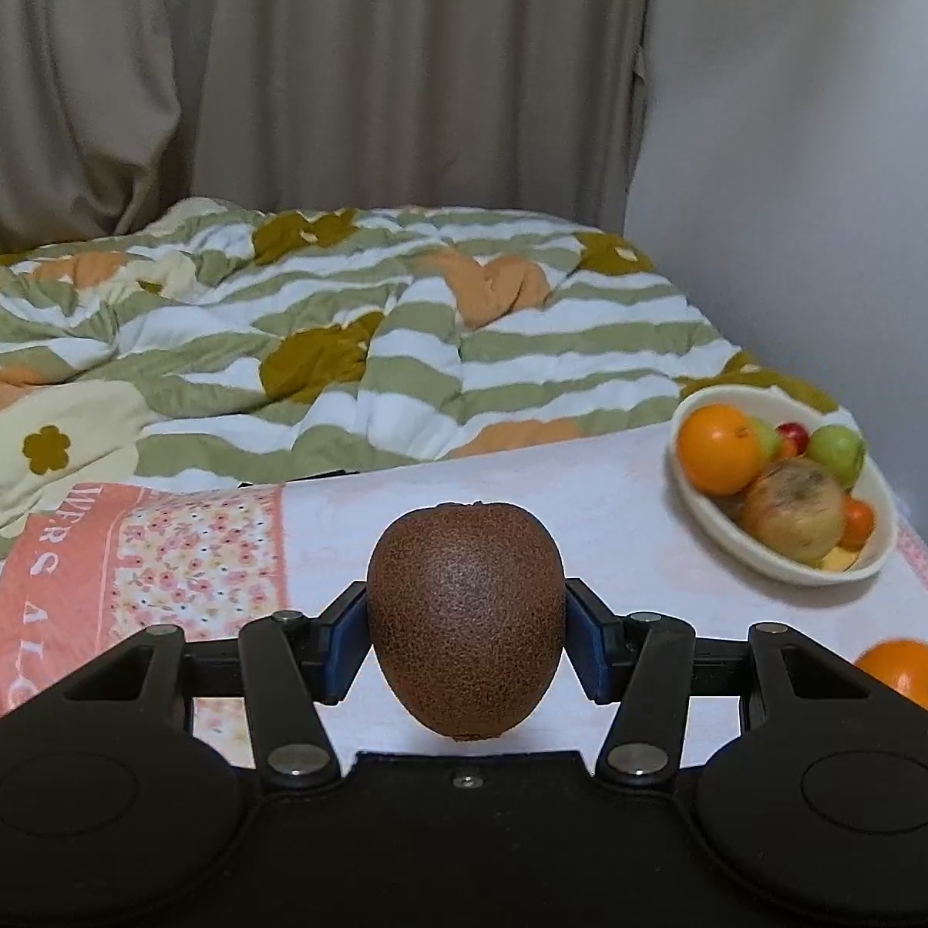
Rebuilding this photo as paper cutout layers, should the orange at 719,449 be placed behind the brown kiwi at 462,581?
yes

Suppose the orange at 719,449 got nudged directly away from the brown kiwi. Would it move to the right or left in the image?
right

With left and right reversed by mistake, which of the orange at 719,449 or the brown kiwi would be picked as 'the one on the right'?
the brown kiwi

Which would a tape measure from the camera show a bigger reading for, the brown kiwi or the orange at 719,449?
the orange

